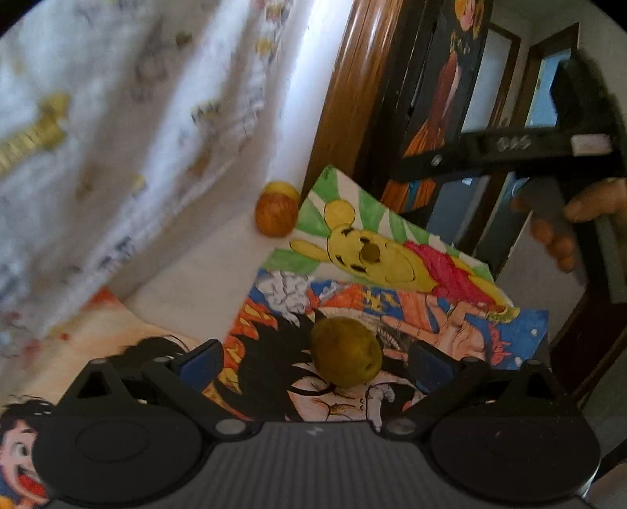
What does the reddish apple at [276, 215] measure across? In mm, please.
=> 61 mm
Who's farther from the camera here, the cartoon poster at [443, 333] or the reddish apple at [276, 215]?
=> the reddish apple
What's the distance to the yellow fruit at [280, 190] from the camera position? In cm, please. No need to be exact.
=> 42 cm
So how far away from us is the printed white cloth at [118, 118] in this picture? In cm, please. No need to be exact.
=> 13 cm
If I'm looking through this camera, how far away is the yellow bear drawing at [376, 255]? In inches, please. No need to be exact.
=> 17 in
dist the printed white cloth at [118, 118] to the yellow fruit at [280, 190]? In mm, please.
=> 302 mm
